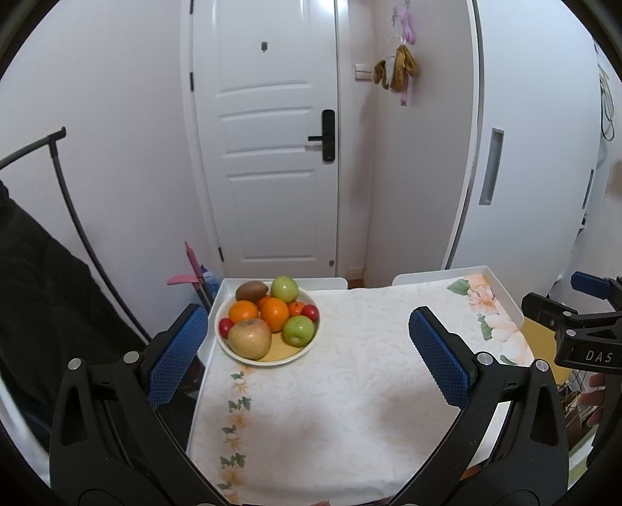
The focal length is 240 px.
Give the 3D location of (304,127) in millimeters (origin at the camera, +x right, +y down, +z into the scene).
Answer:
(-29, -554, 1108)

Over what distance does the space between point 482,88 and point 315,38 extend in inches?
35.08

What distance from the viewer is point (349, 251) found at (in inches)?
59.47

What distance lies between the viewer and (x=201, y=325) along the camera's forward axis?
0.328 ft

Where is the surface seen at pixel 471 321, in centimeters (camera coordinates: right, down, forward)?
(34.1, 17.6, 39.8)

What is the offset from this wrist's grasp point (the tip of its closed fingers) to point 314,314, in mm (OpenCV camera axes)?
(9, 101, 280)

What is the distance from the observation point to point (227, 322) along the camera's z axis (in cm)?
38.1

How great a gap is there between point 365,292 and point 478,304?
10.81 inches

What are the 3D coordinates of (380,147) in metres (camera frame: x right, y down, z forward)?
(0.340, -0.437, 1.067)

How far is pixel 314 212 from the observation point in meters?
1.358

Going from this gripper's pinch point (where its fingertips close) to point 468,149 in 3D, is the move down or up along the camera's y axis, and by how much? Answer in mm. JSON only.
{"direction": "up", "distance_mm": 230}

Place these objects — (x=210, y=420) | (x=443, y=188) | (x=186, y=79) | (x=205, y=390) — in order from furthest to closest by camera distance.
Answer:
(x=186, y=79)
(x=443, y=188)
(x=205, y=390)
(x=210, y=420)

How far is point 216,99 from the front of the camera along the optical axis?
1.005m

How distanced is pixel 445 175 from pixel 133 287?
3.498 feet

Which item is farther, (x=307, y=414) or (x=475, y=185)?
(x=475, y=185)

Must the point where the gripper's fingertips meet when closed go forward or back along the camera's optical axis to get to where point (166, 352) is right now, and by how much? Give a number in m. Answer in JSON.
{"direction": "back", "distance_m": 0.062}

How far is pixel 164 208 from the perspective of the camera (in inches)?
36.44

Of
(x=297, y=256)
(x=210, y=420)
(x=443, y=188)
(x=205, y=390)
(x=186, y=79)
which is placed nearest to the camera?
(x=210, y=420)

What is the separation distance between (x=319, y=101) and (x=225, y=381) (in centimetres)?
116.8

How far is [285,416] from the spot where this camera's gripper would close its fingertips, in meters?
0.271

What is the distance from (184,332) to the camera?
3.32 inches

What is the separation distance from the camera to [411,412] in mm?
264

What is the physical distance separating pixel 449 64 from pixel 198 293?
929mm

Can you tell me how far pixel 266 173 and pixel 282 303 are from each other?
957 mm

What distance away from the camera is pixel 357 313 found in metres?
0.450

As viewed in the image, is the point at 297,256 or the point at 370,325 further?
the point at 297,256

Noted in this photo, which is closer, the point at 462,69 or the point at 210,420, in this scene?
the point at 210,420
